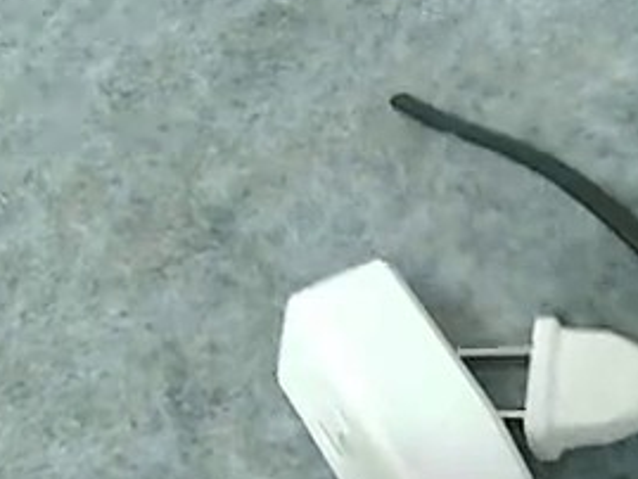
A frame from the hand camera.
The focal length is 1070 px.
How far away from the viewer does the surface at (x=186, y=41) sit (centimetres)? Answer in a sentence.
Along the camera's viewing axis, the surface at (x=186, y=41) is 26.9 cm out.

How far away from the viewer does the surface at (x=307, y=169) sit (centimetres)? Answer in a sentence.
Along the camera's viewing axis, the surface at (x=307, y=169) is 23.5 cm out.

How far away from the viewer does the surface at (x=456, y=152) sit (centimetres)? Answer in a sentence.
Along the camera's viewing axis, the surface at (x=456, y=152) is 22.4 cm out.

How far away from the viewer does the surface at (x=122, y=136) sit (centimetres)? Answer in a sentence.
Along the camera's viewing axis, the surface at (x=122, y=136) is 25.9 cm out.

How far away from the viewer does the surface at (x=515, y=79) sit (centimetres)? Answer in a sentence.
Along the camera's viewing axis, the surface at (x=515, y=79) is 22.9 cm out.

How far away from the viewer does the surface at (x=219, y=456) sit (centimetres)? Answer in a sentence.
Along the camera's viewing axis, the surface at (x=219, y=456) is 20.5 cm out.

